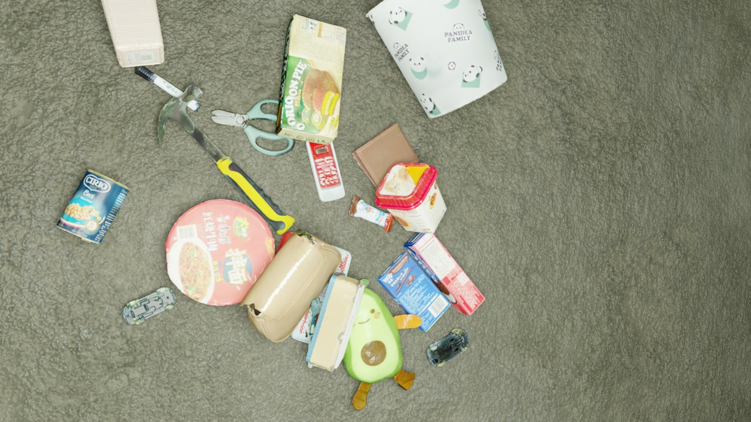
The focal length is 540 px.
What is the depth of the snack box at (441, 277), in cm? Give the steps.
Edges: (414, 234), (476, 309)
Physical span: about 21.2 cm
Apparent span = sqrt((476 - 414)^2 + (309 - 234)^2) = 97 px
Distance = focal length * physical span / apparent span = 540 * 21.2 / 97 = 118.0 cm
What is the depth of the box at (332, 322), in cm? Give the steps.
Edges: (349, 277), (320, 368)
Physical span: about 17.8 cm
Apparent span = sqrt((349 - 320)^2 + (368 - 277)^2) = 96 px
Distance = focal length * physical span / apparent span = 540 * 17.8 / 96 = 100.1 cm
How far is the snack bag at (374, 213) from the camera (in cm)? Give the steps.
Edges: (351, 205), (392, 223)
Physical span: about 9.6 cm
Apparent span = sqrt((392 - 351)^2 + (223 - 205)^2) = 45 px
Distance = focal length * physical span / apparent span = 540 * 9.6 / 45 = 115.2 cm
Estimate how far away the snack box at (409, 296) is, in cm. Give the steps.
Edges: (390, 264), (438, 319)
Physical span: about 15.6 cm
Apparent span = sqrt((438 - 390)^2 + (319 - 264)^2) = 73 px
Distance = focal length * physical span / apparent span = 540 * 15.6 / 73 = 115.4 cm
